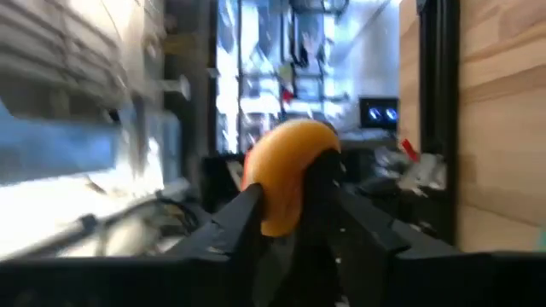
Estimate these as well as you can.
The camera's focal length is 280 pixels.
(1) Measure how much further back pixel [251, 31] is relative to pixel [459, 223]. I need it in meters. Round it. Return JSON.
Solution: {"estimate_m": 4.1}
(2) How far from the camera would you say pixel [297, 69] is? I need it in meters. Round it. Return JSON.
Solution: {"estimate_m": 4.4}
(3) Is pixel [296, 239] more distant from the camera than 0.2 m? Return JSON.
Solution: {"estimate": false}
